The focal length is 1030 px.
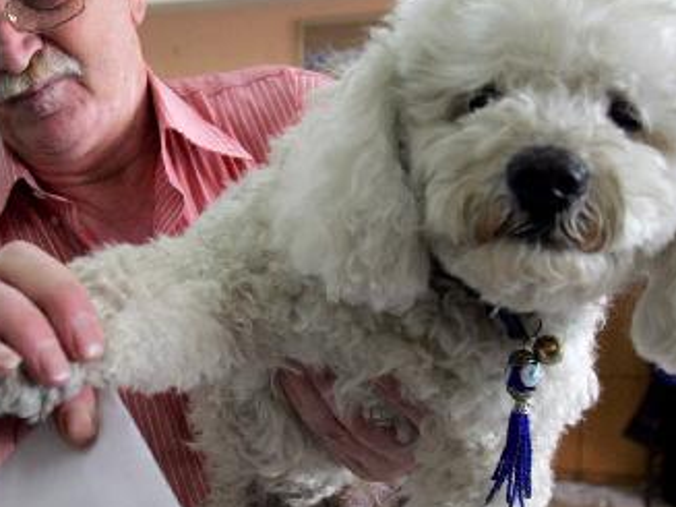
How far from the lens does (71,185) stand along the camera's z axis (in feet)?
4.16

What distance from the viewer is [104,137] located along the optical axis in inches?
47.8

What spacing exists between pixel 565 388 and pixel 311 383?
0.23m

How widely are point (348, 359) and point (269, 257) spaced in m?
0.11

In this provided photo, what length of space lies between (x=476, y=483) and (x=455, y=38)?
1.31ft

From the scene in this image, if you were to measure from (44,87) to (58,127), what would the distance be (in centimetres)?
5

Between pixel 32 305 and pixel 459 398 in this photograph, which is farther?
pixel 459 398

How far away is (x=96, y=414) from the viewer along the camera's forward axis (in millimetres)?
653

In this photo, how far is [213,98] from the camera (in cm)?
143

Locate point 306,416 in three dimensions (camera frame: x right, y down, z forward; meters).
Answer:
(-0.03, 0.16, 0.98)

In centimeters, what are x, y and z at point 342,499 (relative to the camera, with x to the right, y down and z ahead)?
(0, 28, 115)

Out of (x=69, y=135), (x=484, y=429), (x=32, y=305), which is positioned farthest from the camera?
(x=69, y=135)

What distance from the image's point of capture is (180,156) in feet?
4.15

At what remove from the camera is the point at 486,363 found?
90 cm

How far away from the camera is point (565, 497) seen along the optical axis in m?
5.35

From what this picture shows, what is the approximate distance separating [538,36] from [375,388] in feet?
1.07

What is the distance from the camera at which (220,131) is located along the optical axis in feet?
4.46

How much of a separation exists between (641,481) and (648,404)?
2.03 ft

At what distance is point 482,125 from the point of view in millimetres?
813

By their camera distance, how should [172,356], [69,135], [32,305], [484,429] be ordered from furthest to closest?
[69,135] > [484,429] > [172,356] > [32,305]

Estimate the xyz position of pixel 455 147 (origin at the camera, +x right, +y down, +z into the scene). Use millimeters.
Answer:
(88, -80, 813)

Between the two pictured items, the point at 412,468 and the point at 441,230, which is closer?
the point at 441,230
